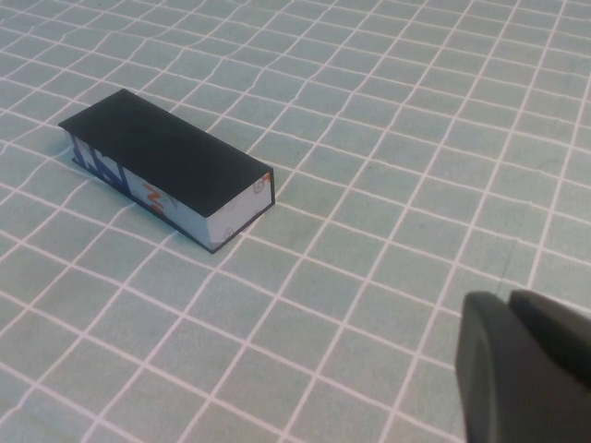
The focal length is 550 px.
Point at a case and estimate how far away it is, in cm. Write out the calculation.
Pixel: (161, 162)
Edge pixels: (139, 204), (191, 126)
Size in the image = √((191 - 139)² + (204 - 126)²) = 94 px
Real size ≈ 7.5 cm
Distance from the camera = focal length · real size / size in the image = 550 · 7.5 / 94 = 43.9 cm
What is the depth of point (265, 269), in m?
0.386
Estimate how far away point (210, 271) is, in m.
0.386
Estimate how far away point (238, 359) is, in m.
0.337
